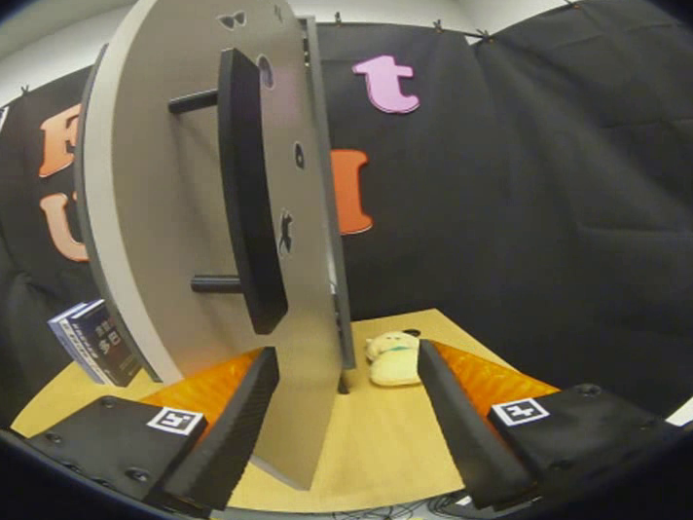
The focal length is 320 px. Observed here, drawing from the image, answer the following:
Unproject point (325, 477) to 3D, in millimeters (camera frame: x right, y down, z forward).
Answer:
(-29, 377, 371)

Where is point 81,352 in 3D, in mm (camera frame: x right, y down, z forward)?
(-614, 260, 520)

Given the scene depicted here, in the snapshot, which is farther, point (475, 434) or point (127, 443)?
point (475, 434)

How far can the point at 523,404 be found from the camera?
8.3cm

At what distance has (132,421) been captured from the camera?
0.068 metres

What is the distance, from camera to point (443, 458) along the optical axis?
387 mm

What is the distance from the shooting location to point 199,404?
96mm

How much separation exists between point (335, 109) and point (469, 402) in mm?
970

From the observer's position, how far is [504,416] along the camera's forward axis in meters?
0.080

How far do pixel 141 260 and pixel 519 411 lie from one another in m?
0.146

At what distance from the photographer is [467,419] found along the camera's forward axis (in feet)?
0.291

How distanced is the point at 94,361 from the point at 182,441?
0.749 meters

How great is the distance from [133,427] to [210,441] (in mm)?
24

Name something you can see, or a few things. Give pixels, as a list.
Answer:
- small pale soft toy [393,358]
- long black handle [248,191]
- cabinet door [179,201]
- wooden table [383,455]

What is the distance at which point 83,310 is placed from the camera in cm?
54.2

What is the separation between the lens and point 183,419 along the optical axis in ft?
0.254
